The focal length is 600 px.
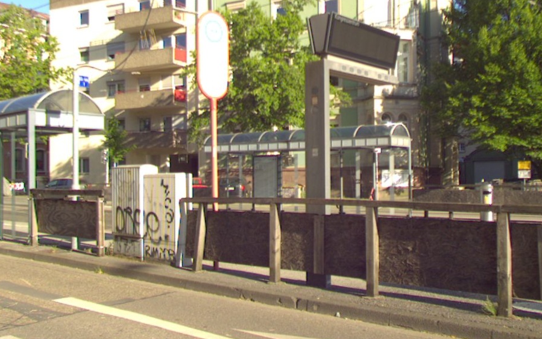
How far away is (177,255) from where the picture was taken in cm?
871

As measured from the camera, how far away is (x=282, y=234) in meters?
7.37

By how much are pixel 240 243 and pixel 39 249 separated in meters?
5.00

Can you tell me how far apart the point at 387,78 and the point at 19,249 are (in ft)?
24.6

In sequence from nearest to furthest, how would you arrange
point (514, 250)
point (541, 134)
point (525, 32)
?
point (514, 250)
point (525, 32)
point (541, 134)

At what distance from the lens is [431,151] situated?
132 ft

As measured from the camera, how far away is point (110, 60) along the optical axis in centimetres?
4641

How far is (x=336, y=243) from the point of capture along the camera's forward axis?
6829 mm

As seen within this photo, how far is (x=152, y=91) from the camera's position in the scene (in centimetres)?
4289

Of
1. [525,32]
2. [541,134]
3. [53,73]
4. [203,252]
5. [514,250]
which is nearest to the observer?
[514,250]

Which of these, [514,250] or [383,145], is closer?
[514,250]

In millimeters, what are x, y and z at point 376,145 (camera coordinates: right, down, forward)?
(3296, -734, 18737)

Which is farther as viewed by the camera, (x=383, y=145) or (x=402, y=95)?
(x=402, y=95)

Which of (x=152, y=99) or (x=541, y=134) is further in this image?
(x=152, y=99)

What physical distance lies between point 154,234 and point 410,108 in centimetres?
2796

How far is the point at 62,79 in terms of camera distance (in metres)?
47.3

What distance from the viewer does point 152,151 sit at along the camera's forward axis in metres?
41.9

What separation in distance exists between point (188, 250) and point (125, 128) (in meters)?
36.8

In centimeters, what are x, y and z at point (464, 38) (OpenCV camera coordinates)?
(1038, -684, 3217)

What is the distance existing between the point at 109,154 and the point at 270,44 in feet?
45.8

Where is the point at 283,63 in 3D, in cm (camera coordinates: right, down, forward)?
(67, -569, 3327)

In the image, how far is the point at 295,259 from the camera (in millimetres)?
7187

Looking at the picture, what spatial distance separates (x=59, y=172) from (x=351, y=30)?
43.5 m
